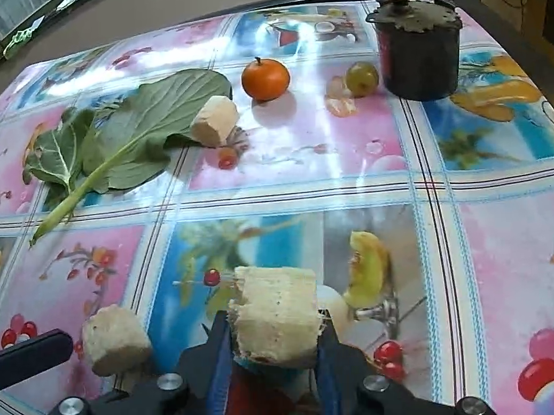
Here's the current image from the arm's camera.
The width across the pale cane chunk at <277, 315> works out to 29 millimeters.
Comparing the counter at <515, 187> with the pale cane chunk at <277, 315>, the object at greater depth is the counter.
